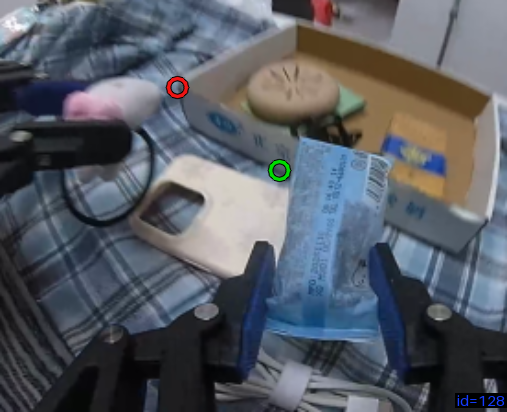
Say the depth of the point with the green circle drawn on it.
23.2 cm

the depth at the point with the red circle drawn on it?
30.2 cm

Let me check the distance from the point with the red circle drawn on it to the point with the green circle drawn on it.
15.1 cm

